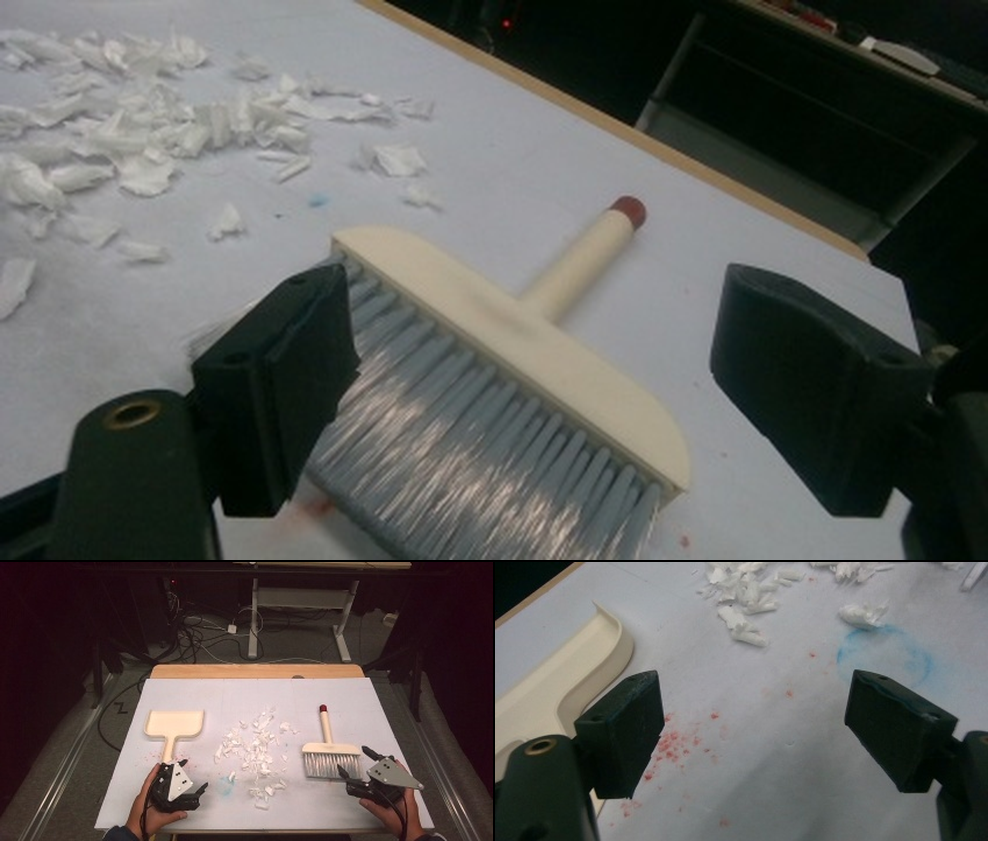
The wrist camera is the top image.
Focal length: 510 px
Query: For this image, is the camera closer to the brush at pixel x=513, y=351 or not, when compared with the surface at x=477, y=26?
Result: yes
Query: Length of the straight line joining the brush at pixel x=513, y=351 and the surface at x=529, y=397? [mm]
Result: about 17 mm
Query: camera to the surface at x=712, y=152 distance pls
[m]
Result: about 1.63 m
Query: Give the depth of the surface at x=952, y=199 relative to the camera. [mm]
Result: about 1352 mm
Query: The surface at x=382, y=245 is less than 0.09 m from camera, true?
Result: no
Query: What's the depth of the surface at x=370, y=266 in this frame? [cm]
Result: about 19 cm
